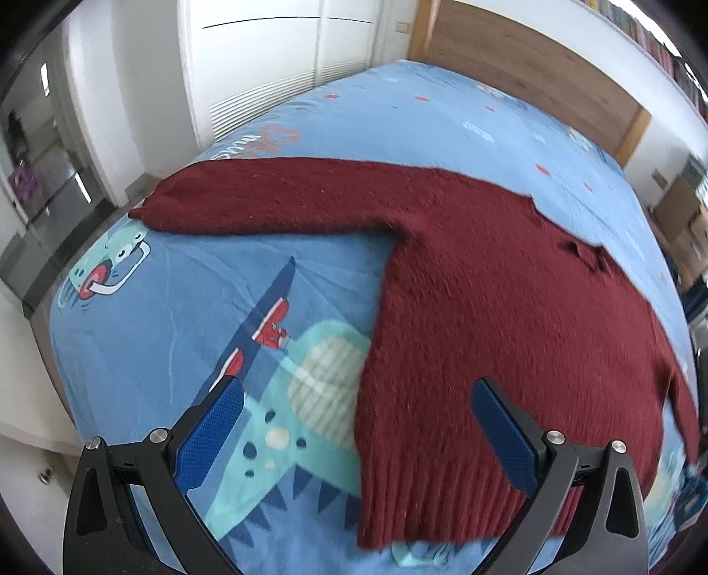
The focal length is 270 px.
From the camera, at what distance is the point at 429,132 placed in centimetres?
47.6

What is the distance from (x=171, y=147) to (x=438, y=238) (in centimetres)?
109.3

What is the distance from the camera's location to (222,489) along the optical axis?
0.15 m

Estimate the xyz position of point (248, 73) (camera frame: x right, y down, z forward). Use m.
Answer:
(-0.389, -0.802, 0.681)

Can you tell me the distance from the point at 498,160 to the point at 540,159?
21.0 cm

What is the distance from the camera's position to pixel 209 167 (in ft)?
1.09

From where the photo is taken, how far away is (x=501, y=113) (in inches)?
27.37

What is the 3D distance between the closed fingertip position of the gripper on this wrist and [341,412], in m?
0.09

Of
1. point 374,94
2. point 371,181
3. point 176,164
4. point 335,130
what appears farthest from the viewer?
point 176,164

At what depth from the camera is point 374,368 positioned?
0.21 meters

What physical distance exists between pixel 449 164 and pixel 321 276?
1.038 feet

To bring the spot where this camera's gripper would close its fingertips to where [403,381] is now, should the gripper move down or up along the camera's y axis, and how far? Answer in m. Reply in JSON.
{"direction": "down", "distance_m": 0.032}

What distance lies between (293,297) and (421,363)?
126 mm

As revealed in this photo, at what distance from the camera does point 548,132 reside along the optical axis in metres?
0.73

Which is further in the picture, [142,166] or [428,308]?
[142,166]

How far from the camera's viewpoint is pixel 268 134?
0.41 meters

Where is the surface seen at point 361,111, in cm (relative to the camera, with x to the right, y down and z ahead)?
(1.0, -40.3, 50.0)

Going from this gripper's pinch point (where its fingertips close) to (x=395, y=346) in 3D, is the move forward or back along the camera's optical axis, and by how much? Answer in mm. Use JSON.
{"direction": "forward", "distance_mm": 85}

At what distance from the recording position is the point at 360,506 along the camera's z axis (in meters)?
0.16

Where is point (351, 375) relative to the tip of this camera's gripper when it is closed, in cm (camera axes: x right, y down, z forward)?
(-0.4, 2.9, 8.0)

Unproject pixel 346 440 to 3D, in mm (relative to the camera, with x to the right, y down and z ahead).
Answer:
(-7, 109, 185)

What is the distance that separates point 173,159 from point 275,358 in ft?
3.57

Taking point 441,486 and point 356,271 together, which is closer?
point 441,486

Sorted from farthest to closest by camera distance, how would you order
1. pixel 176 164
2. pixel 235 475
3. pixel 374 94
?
pixel 176 164
pixel 374 94
pixel 235 475

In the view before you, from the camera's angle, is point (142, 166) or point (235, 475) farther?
point (142, 166)

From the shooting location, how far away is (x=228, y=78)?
624 millimetres

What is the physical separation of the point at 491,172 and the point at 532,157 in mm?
244
